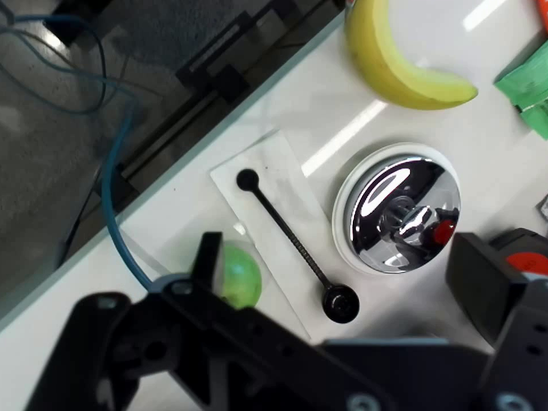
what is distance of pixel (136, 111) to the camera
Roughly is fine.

115 cm

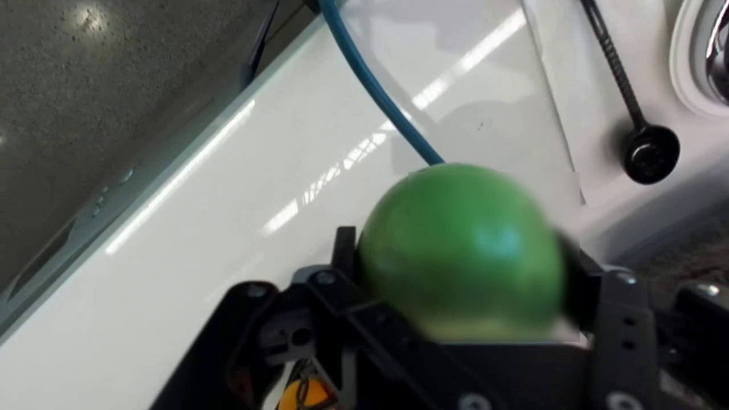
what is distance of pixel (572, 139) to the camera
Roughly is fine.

31 cm

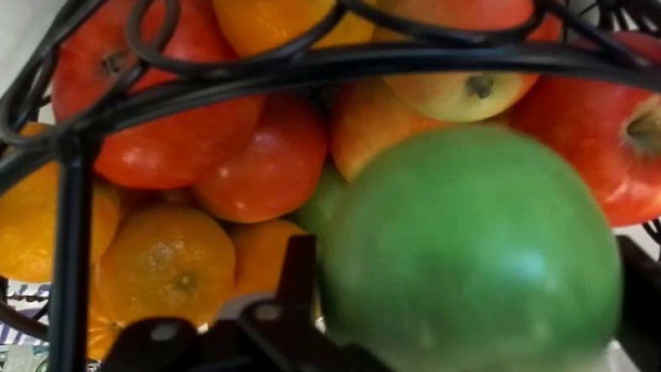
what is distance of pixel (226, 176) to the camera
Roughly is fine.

24 cm

